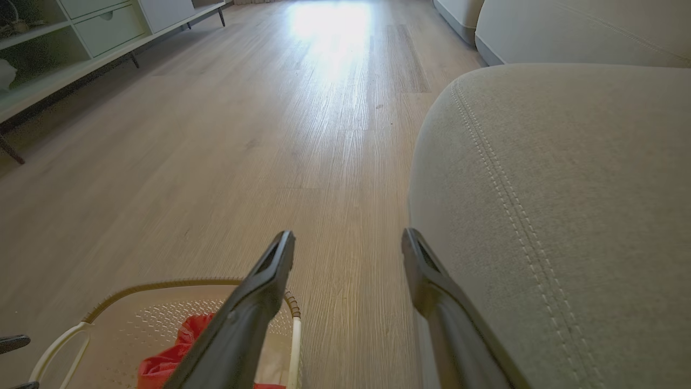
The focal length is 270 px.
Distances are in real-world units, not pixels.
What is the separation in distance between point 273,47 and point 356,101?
0.944m

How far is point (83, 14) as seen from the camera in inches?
41.40

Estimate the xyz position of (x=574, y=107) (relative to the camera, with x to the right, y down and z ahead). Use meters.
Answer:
(0.215, -0.081, 0.243)

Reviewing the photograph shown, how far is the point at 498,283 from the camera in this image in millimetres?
194

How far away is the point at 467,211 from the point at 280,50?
5.541 feet

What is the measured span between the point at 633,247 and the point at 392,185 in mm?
575

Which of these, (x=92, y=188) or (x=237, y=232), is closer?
(x=237, y=232)

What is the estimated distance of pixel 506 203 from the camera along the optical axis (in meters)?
0.208

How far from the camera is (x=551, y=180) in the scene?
195 millimetres

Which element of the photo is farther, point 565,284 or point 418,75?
point 418,75

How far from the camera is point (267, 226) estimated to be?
0.626 metres

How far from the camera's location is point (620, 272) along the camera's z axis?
14.0cm

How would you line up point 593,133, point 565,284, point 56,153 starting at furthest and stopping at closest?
point 56,153, point 593,133, point 565,284

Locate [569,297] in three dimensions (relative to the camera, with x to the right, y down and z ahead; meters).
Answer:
(0.126, 0.058, 0.147)

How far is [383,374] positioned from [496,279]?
311mm

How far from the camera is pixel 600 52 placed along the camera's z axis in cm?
58.3

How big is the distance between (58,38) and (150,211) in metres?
1.044

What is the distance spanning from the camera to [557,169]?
0.651 feet

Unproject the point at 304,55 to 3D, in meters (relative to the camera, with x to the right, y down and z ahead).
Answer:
(-0.224, -0.786, 1.505)

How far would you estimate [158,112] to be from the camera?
1.101 metres

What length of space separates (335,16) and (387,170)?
1983 mm

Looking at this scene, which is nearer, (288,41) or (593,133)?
(593,133)

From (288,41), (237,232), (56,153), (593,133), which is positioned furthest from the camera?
(288,41)
